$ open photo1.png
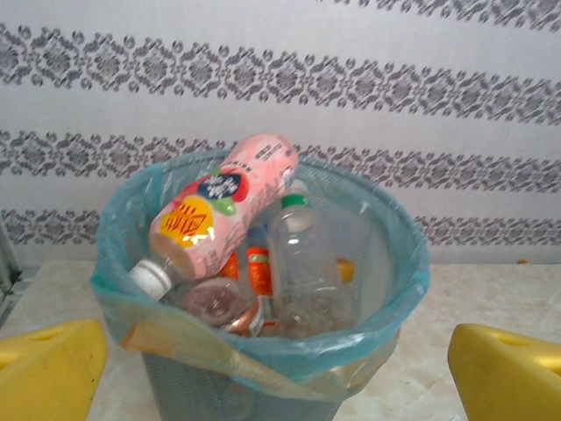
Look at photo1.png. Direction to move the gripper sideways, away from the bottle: right.
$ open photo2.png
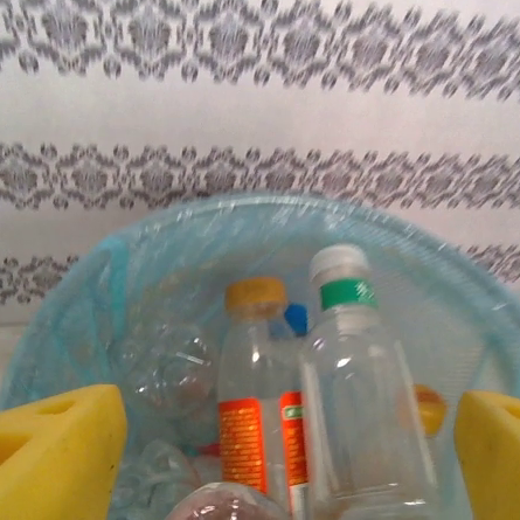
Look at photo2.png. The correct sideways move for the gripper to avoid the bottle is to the left.
